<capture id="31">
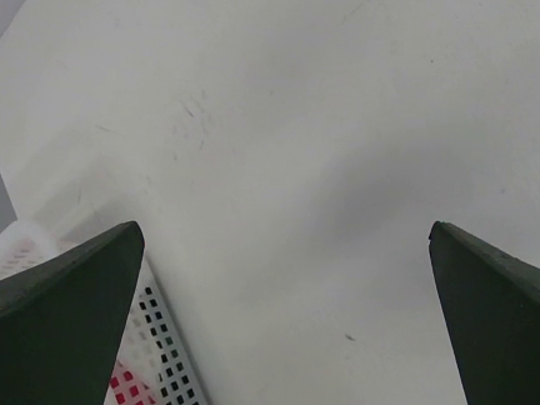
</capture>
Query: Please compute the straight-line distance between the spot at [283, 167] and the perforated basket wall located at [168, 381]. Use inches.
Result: ~6.9 in
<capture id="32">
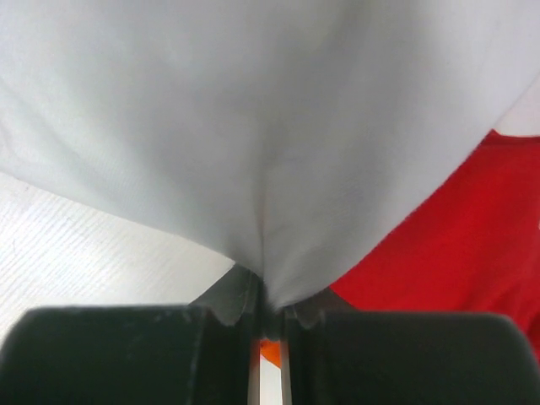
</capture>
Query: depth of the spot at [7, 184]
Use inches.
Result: ~9.0 in
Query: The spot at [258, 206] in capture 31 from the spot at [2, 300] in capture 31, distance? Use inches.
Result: ~10.5 in
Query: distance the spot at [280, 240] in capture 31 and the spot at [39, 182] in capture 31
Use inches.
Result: ~11.5 in
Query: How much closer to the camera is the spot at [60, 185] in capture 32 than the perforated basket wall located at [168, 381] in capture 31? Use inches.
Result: 5.0 in
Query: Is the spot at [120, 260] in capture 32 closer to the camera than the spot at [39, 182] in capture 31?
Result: yes
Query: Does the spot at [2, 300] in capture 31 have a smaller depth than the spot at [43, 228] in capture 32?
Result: yes
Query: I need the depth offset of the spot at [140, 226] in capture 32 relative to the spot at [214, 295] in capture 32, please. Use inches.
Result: ~7.0 in
